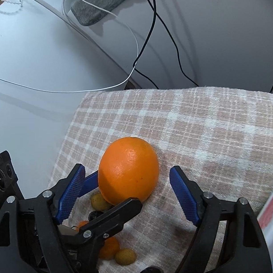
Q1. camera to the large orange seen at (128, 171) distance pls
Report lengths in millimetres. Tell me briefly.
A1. Along the camera's viewing axis, the large orange seen at (128, 171) is 118 mm out.

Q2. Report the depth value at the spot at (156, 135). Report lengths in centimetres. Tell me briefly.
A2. The z-distance from the camera to the spot at (156, 135) is 17.2 cm.

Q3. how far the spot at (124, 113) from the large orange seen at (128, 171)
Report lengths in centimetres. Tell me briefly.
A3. The distance from the spot at (124, 113) to the large orange seen at (128, 171) is 12.4 cm.

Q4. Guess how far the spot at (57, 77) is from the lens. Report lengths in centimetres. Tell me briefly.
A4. The spot at (57, 77) lies at roughly 27.8 cm from the camera.

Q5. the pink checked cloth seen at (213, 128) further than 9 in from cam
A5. no

